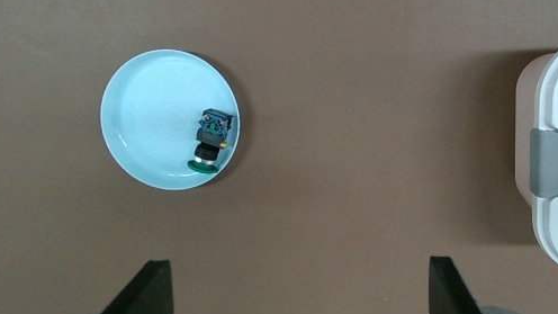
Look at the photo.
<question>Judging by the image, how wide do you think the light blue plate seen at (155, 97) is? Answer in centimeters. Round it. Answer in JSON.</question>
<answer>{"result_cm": 18}</answer>
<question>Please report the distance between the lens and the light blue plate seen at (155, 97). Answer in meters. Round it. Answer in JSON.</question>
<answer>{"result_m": 0.58}</answer>
